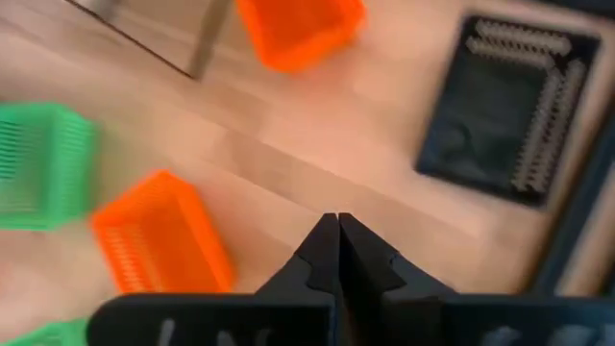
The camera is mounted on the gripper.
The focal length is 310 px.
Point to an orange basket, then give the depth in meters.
(164, 235), 0.384 m
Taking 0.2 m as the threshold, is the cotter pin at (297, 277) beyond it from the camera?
not visible
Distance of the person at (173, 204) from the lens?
not in view
